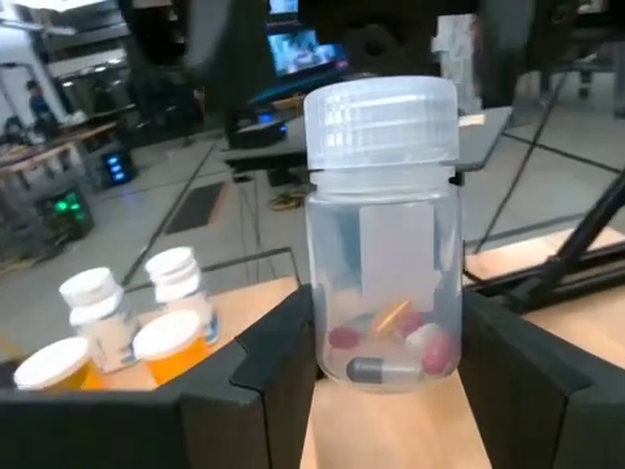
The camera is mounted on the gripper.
From the image, estimate how long the cap seen at column 382, row 121 really is. (Unit: cm) Answer: The longest side of the cap seen at column 382, row 121 is approximately 2.9 cm.
What's the grasp width for the cap seen at column 382, row 121? (Unit: cm) Answer: The span of the cap seen at column 382, row 121 from edge to edge is 1.5 cm.
Give me the range from the camera to the cap seen at column 382, row 121. (Unit: cm) Answer: The camera is separated from the cap seen at column 382, row 121 by 7.5 cm.
